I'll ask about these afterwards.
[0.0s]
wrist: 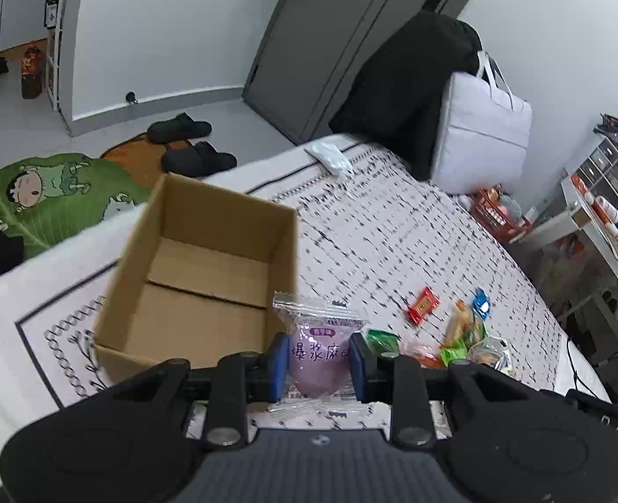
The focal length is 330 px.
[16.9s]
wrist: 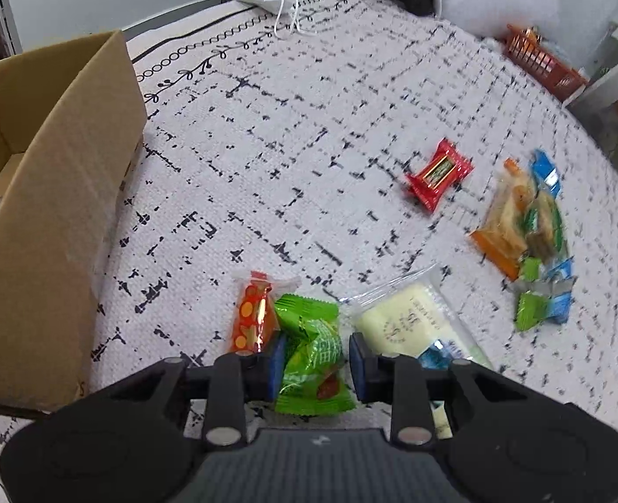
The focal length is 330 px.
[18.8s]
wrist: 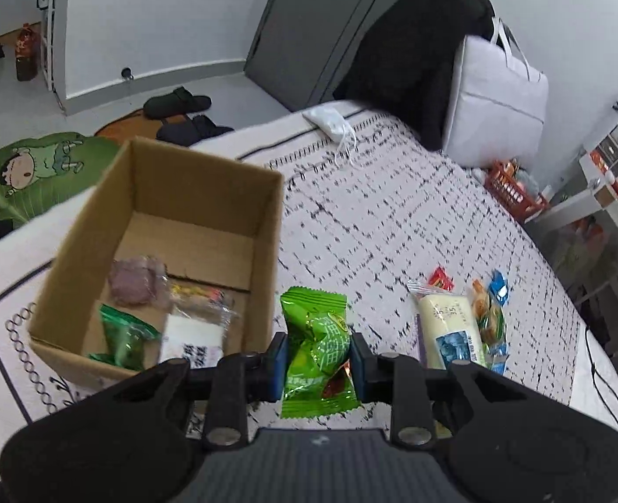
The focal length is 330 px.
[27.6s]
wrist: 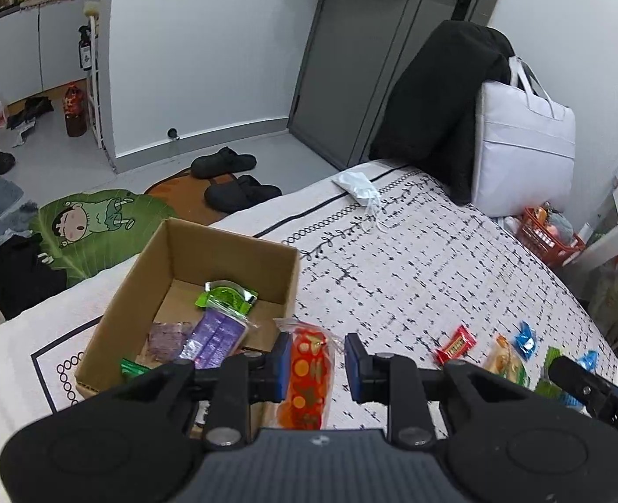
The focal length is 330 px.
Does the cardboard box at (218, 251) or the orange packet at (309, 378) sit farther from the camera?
The cardboard box
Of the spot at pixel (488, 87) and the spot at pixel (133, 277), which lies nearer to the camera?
The spot at pixel (133, 277)
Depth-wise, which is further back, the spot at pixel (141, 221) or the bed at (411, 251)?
The spot at pixel (141, 221)
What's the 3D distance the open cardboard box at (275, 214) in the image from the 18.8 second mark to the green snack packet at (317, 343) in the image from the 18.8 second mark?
~6.2 inches
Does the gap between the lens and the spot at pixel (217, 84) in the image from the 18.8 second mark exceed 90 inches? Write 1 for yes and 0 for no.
0
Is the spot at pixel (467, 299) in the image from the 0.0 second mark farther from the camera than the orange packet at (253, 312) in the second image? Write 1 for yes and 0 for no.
1
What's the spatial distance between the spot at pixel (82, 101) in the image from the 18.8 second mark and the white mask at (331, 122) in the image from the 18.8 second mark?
~42.9 inches
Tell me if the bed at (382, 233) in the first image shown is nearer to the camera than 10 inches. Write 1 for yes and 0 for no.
0
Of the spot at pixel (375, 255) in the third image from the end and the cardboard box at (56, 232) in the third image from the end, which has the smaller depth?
The cardboard box at (56, 232) in the third image from the end
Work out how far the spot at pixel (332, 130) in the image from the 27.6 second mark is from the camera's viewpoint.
~58.6 inches
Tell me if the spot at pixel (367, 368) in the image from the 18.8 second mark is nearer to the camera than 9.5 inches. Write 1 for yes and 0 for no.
1
